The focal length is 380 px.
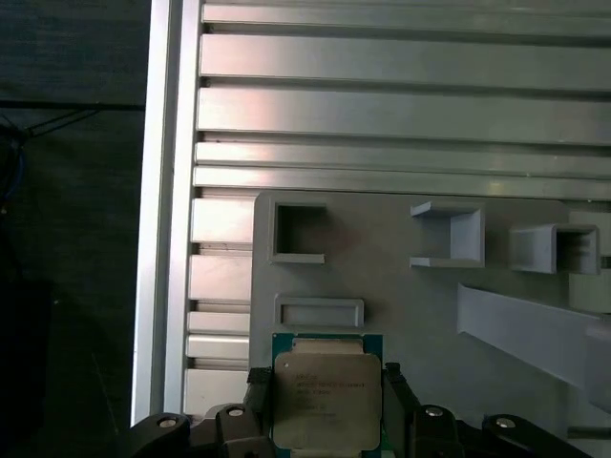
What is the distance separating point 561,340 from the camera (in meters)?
0.156

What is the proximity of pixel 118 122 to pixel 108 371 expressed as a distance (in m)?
0.745

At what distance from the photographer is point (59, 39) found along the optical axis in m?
1.163

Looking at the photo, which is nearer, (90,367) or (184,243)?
(184,243)

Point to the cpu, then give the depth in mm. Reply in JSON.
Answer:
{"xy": [325, 405], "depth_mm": 151}

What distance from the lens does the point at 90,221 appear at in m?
1.129

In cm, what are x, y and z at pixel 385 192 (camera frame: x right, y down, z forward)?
(5.8, -2.9, 26.8)

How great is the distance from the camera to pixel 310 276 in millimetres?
258

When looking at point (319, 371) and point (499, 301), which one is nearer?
point (319, 371)

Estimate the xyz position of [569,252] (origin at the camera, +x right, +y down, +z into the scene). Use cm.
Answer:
(16.8, 1.2, 23.6)

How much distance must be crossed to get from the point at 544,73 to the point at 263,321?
0.266m

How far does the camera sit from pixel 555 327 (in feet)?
0.526

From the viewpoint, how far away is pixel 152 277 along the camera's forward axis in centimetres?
26.5

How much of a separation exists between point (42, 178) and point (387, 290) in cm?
123.8

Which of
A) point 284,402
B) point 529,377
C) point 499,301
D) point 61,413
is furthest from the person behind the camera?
point 61,413

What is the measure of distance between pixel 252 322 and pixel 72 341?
1.096 m

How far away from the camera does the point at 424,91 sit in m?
0.273

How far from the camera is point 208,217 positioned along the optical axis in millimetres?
268
